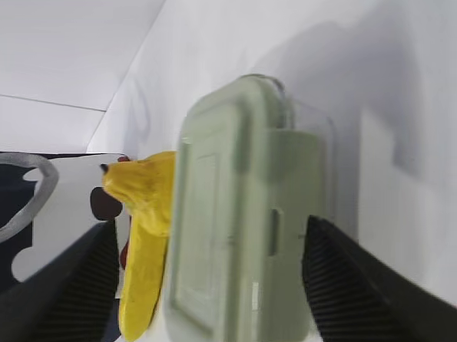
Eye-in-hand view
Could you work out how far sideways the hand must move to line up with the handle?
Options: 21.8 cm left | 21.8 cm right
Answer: 21.8 cm left
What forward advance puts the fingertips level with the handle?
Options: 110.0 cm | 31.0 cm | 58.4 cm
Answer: 31.0 cm
